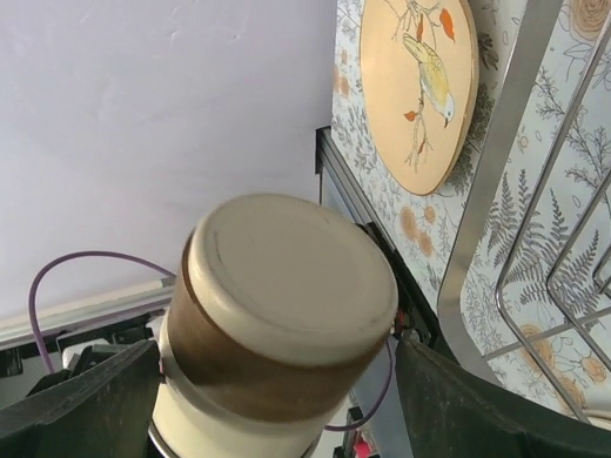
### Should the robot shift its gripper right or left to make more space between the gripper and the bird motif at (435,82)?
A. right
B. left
B. left

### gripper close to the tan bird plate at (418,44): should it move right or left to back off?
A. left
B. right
A. left

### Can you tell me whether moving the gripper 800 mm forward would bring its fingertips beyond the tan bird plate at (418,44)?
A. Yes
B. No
A. Yes

